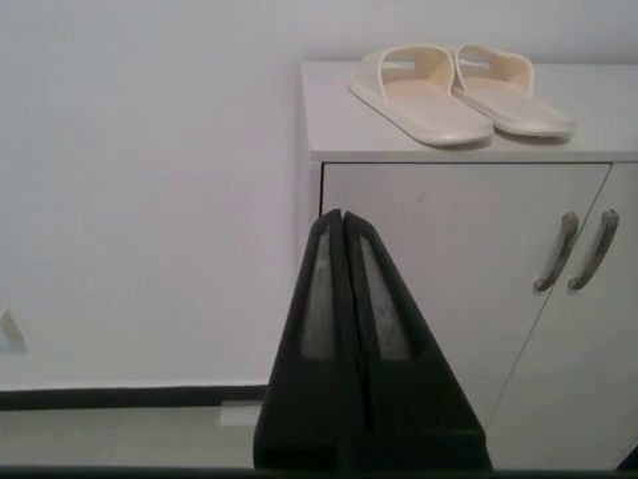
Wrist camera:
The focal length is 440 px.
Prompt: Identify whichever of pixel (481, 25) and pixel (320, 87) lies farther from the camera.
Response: pixel (481, 25)

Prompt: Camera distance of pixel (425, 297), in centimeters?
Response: 49.0 cm

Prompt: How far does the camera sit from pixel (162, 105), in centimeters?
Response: 65.1 cm

